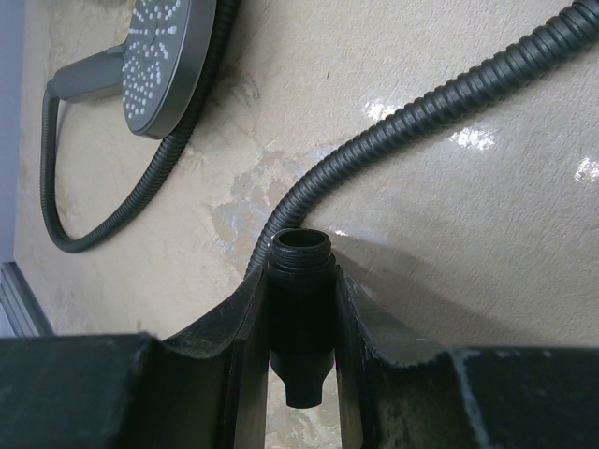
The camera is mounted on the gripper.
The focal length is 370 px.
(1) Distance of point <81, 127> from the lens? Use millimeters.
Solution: 374mm
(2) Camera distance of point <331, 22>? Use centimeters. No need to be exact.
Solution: 17cm
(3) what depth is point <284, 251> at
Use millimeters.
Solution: 120mm
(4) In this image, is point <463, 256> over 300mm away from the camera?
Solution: no
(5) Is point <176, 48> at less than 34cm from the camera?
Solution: yes
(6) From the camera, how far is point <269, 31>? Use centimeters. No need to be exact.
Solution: 19cm
